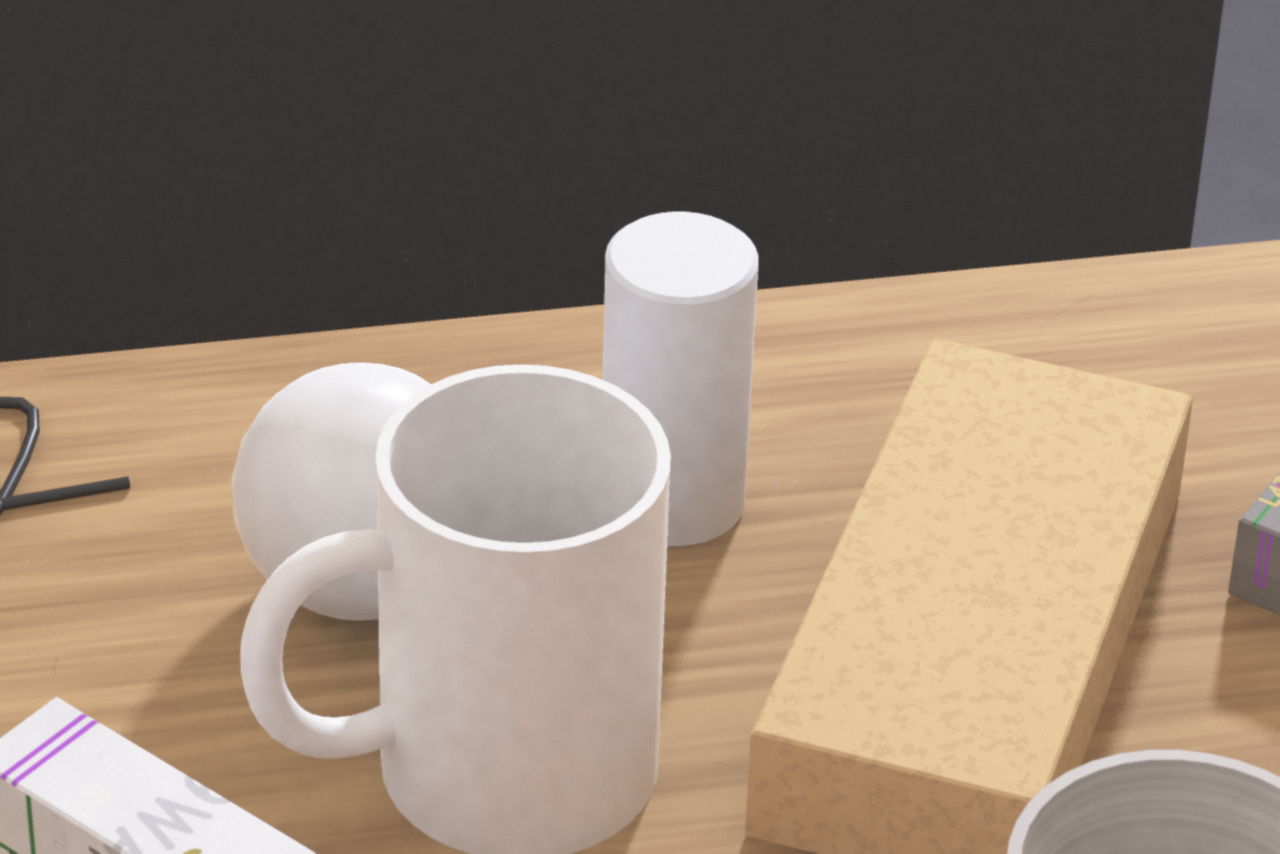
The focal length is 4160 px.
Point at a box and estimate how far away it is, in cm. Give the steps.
Location: (969, 609)
Edges: (829, 564), (1115, 668)
Apparent size = sqrt((1115 - 829)^2 + (668 - 564)^2) = 304 px
Physical size: about 7.8 cm
Depth = focal length * physical size / apparent size = 4160 * 7.8 / 304 = 106.7 cm
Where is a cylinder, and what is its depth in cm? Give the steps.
Location: (687, 356)
Edges: (674, 545), (683, 212)
Apparent size = sqrt((683 - 674)^2 + (545 - 212)^2) = 333 px
Physical size: about 9.1 cm
Depth = focal length * physical size / apparent size = 4160 * 9.1 / 333 = 113.7 cm
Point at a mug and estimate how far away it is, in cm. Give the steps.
Location: (496, 627)
Edges: (255, 599), (663, 615)
Apparent size = sqrt((663 - 255)^2 + (615 - 599)^2) = 408 px
Physical size: about 9.9 cm
Depth = focal length * physical size / apparent size = 4160 * 9.9 / 408 = 100.9 cm
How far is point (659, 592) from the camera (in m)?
1.00
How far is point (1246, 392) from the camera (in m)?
1.18
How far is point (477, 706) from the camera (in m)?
0.99
